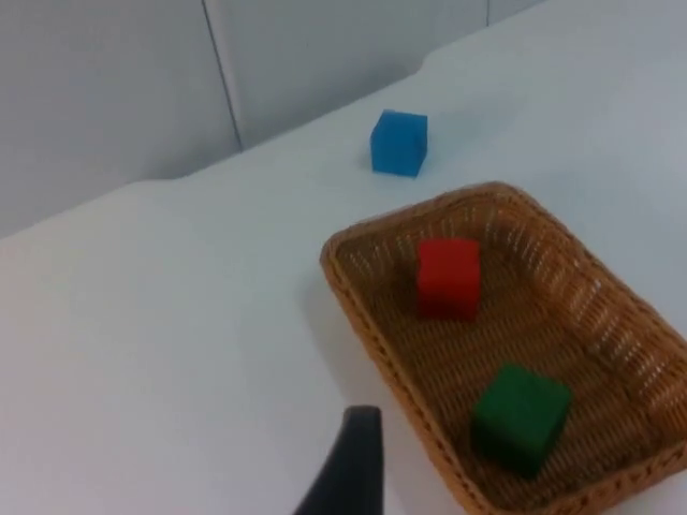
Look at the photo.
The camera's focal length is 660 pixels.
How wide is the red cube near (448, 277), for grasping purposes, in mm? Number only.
50
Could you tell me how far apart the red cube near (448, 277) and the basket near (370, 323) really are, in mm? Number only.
77
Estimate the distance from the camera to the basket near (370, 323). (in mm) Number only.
496
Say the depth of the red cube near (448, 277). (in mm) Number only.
525
